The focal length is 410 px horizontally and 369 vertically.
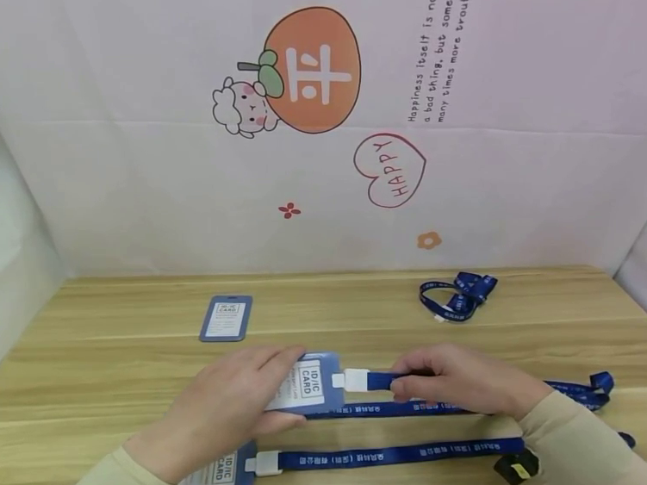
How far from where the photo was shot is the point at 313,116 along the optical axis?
0.574 m

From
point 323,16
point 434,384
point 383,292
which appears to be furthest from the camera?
point 383,292

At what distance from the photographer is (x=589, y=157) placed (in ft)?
2.083

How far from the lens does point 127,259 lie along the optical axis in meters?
0.718

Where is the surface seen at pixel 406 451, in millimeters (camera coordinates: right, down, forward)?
(97, 274, 461)

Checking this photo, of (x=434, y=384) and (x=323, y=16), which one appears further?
(x=323, y=16)

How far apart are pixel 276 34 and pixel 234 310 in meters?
0.439

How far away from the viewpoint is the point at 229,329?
2.084 feet

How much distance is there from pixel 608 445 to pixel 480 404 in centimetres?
10.1

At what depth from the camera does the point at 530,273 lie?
2.487ft

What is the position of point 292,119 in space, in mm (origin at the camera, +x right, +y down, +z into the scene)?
(-42, -186, 575)

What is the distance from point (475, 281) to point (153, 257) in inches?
22.27

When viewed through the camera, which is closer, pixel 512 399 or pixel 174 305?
pixel 512 399

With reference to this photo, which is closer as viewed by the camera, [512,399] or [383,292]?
[512,399]

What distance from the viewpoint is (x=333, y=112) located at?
0.573 m

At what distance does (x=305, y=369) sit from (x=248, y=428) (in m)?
0.092

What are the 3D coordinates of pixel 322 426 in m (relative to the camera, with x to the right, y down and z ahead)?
(-0.001, 0.249, 0.483)

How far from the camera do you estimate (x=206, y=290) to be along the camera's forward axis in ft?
2.357

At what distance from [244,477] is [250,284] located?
36.5 cm

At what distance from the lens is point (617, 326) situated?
647 mm

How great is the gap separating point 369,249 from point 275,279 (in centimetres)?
18.2

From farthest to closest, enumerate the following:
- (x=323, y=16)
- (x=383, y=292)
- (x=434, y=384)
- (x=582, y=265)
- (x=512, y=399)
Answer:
(x=582, y=265) > (x=383, y=292) > (x=323, y=16) > (x=434, y=384) > (x=512, y=399)

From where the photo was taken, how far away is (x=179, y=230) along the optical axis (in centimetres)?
68.7
